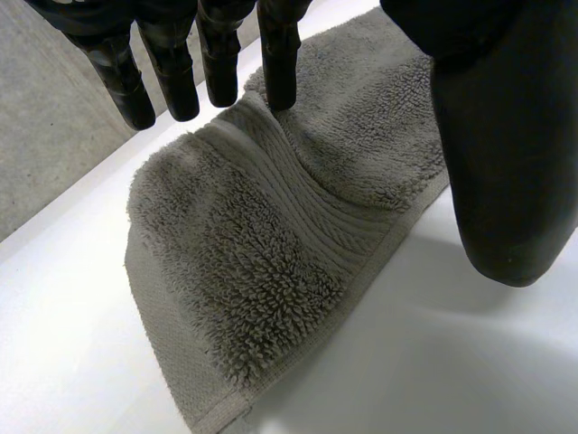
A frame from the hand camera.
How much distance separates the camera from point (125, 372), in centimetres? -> around 17.5 centimetres
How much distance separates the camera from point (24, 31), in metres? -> around 0.511 metres
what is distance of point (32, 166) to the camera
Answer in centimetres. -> around 54.5 centimetres
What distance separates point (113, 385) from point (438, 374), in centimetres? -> around 14.9 centimetres
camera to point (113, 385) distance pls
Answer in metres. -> around 0.172 metres
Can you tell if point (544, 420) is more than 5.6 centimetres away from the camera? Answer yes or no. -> yes
